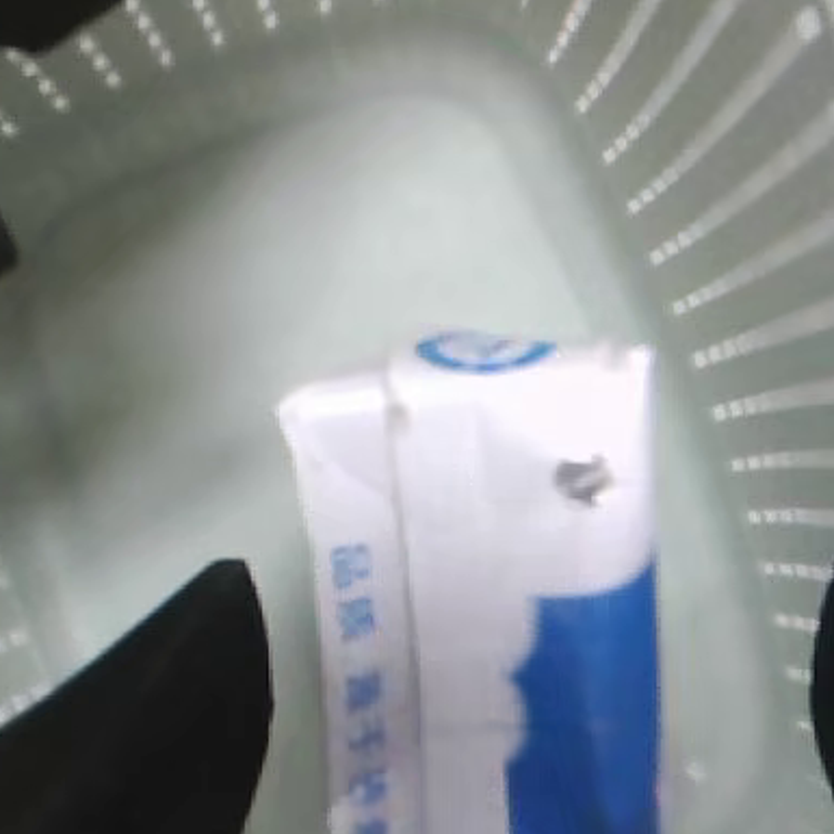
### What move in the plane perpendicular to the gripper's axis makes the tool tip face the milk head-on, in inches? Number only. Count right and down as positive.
(-0.3, -0.4)

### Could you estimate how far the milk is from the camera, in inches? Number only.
4.5

